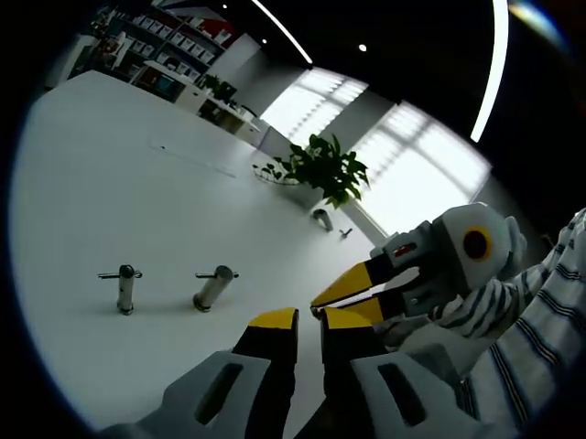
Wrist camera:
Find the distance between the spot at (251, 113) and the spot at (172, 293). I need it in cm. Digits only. 389.3
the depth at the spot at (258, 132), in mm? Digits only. 3011
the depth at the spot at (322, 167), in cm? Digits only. 84.2
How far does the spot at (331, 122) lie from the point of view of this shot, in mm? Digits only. 2794
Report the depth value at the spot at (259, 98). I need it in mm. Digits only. 3951
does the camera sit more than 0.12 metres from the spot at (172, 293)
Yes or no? Yes
